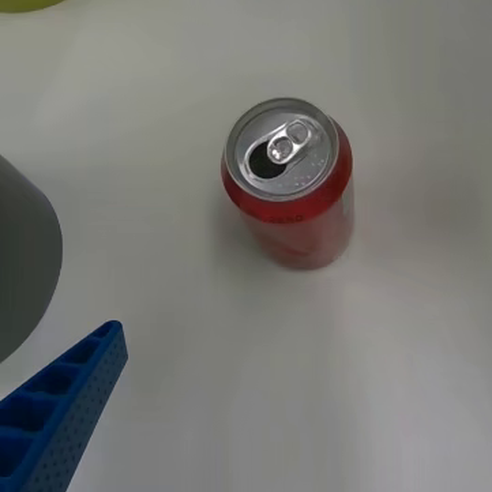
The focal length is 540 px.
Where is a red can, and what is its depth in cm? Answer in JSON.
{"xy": [292, 175], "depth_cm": 25.2}
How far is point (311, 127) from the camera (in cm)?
25.8
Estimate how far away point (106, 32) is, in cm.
45.0
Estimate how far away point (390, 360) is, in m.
0.333
